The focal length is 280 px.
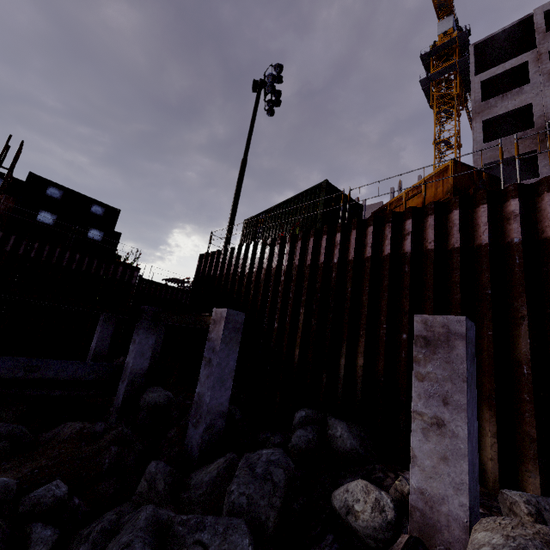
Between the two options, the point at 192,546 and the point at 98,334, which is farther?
the point at 98,334

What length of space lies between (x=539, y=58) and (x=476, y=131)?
604cm

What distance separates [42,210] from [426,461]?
2315cm

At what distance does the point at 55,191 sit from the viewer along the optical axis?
2034 cm

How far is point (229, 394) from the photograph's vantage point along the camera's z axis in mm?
6789

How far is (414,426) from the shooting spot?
3.50m

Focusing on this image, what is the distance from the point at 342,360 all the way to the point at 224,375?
2988 mm

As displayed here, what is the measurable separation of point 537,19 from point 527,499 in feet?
110

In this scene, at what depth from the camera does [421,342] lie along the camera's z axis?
372cm

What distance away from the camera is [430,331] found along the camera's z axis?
12.1 feet

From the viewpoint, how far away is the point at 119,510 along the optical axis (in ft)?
15.3

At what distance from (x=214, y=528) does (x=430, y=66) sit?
53637 mm

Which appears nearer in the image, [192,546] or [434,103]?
[192,546]

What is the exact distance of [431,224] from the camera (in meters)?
6.49

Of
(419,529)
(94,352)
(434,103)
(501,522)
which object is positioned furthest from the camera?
(434,103)

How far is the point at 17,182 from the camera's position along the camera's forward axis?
20719 millimetres

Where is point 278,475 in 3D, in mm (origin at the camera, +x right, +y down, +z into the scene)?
(49, 3252, 4457)

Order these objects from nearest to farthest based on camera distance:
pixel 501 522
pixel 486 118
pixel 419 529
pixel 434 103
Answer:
pixel 501 522
pixel 419 529
pixel 486 118
pixel 434 103

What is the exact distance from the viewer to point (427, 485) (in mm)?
3242

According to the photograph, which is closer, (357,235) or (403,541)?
(403,541)

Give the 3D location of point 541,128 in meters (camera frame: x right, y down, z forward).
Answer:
(18.39, -10.10, 18.95)

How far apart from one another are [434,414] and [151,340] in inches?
381

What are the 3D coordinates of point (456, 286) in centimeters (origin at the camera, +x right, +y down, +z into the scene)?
(381, 24, 577)
